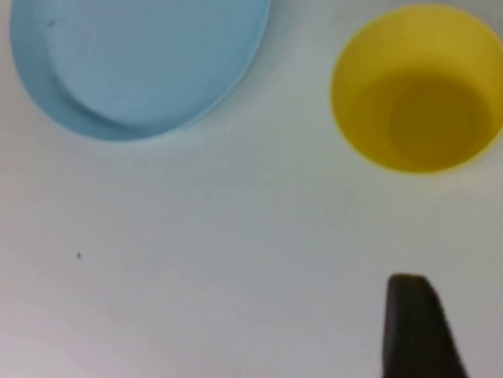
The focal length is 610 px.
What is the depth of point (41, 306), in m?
0.407
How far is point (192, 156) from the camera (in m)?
0.395
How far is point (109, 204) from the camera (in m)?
0.406
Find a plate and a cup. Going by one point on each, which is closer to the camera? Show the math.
Plate: at (141, 13), depth ≈ 42.2 cm
Cup: at (421, 90), depth ≈ 35.4 cm
Depths: 35.4 < 42.2
Closer: cup
